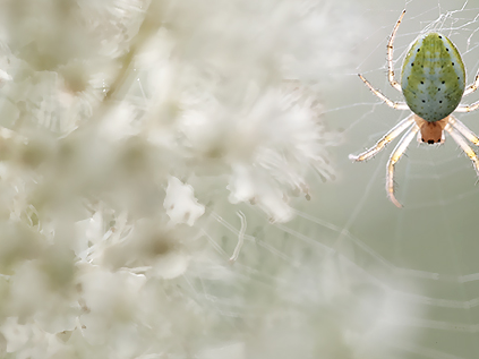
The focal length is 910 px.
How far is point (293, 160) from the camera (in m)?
0.043
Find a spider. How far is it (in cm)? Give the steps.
Location: (433, 103)
Edge pixels: (401, 205), (433, 33)
Size in the image = √((433 − 401)² + (205 − 33)²) = 175 px
True size ≈ 1.2 cm
Depth = focal length × true size / size in the image = 910 × 1.2 / 175 = 6.2 cm
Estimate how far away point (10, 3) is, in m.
0.032
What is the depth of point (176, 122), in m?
0.037
